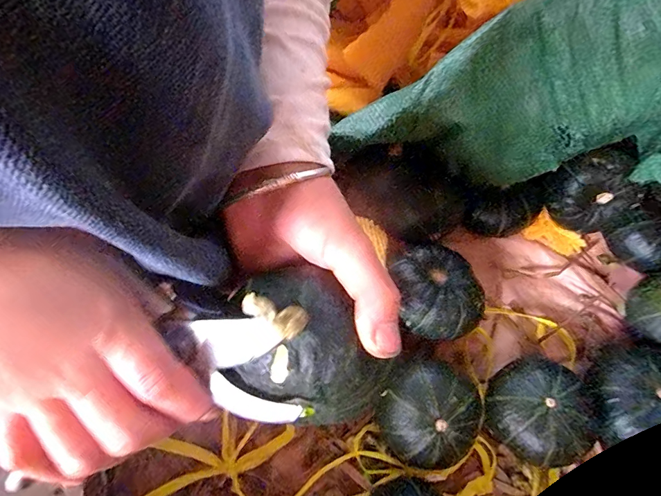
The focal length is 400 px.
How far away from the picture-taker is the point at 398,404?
1.121 feet

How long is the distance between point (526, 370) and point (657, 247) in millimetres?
206

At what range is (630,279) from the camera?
450 millimetres

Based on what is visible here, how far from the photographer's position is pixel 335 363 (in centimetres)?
18.4

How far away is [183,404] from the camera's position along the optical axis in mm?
182

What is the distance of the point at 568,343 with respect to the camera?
41.7 cm

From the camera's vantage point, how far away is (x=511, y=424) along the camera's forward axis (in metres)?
0.354

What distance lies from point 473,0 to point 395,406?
398 mm

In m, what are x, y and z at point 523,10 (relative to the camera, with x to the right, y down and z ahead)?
(0.157, -0.193, 0.328)

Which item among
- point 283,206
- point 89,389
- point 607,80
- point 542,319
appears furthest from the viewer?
point 542,319

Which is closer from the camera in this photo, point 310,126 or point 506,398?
point 310,126

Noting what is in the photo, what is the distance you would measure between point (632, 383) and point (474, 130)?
10.73 inches

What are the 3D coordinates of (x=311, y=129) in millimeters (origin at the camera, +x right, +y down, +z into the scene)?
(-10, -63, 214)

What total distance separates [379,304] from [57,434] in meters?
0.148

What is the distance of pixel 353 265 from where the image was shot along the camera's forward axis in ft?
0.625

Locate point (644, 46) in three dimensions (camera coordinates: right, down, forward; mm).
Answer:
(239, -154, 306)

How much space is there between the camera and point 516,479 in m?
0.370

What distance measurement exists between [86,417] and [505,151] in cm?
38.5

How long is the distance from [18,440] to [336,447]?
10.39 inches

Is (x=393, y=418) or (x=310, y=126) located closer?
(x=310, y=126)

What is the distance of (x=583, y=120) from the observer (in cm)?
36.3

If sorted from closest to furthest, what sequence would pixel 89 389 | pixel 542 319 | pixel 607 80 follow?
1. pixel 89 389
2. pixel 607 80
3. pixel 542 319
